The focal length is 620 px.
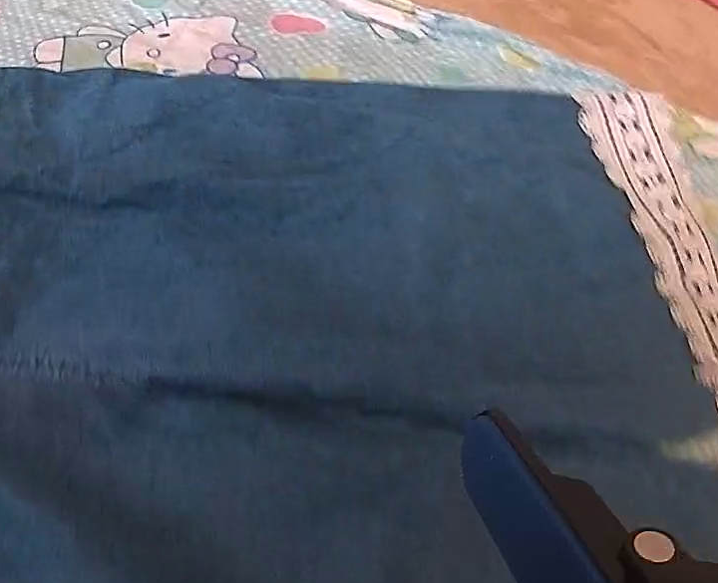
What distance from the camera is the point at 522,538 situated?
9.2 cm

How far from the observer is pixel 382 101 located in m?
0.303

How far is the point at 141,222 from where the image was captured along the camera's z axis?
0.740 ft

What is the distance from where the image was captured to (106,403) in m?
0.173

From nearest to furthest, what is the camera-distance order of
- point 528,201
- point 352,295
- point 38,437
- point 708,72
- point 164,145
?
point 38,437 < point 352,295 < point 164,145 < point 528,201 < point 708,72

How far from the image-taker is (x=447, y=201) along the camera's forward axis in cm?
26.9

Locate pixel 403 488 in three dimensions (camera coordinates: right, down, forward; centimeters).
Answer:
(1.5, 5.8, 17.5)

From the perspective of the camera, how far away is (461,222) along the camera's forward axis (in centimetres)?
26.4

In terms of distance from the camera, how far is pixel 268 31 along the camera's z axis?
34.0cm

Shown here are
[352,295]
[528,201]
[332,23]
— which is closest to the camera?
[352,295]

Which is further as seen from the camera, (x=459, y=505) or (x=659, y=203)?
(x=659, y=203)

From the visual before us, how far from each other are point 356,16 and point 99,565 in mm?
341

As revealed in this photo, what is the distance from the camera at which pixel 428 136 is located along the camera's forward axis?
293 mm

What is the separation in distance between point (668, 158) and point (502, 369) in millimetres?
219

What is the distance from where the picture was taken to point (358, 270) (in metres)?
0.233

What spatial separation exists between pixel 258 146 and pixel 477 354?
13.1 centimetres

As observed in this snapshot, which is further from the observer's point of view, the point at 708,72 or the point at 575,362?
the point at 708,72

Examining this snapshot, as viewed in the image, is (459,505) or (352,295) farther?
(352,295)

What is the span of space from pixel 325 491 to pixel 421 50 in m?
0.282

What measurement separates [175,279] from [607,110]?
28.1 centimetres

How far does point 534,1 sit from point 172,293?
0.404 m

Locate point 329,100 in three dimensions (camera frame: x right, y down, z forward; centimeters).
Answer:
(-1.3, -9.4, 29.3)

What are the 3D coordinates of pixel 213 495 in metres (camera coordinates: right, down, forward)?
(-0.039, 0.058, 0.162)
